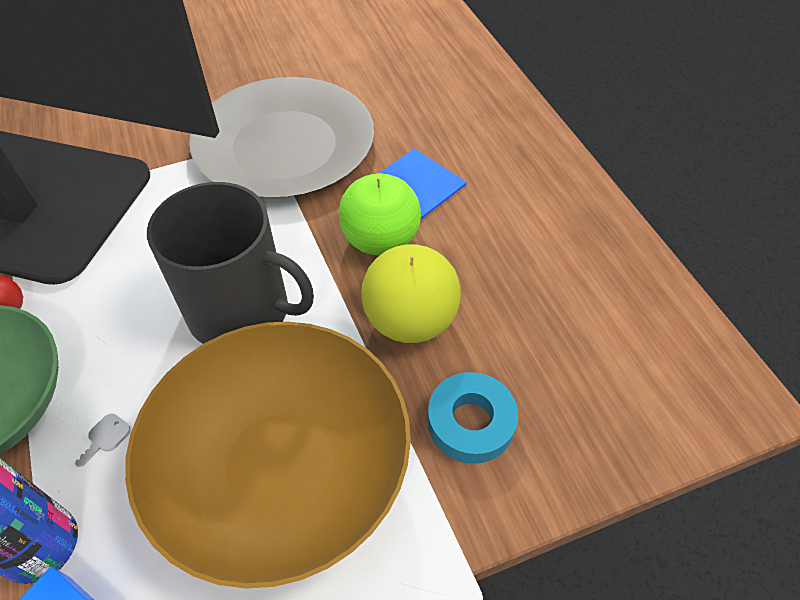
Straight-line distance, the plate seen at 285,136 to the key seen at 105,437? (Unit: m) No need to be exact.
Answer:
0.37 m
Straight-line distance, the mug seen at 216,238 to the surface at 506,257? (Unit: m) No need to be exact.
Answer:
0.27 m
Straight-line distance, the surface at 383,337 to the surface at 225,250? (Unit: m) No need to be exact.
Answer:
0.16 m
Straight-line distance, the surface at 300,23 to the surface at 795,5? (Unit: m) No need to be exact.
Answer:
2.14 m
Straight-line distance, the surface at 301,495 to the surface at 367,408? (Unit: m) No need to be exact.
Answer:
0.08 m
